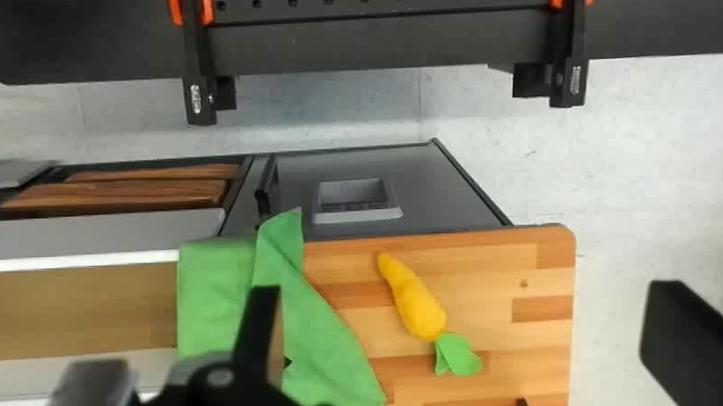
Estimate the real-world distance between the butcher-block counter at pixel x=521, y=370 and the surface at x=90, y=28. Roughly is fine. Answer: 55 cm
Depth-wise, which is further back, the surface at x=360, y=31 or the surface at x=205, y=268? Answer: the surface at x=205, y=268
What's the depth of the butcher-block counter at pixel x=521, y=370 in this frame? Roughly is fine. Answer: 74 cm
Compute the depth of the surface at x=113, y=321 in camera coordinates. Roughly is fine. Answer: 81 cm
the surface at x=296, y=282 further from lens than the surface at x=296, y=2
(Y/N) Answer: Y
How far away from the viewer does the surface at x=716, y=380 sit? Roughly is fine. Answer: 13 cm
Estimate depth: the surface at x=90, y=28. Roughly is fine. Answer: 52 cm
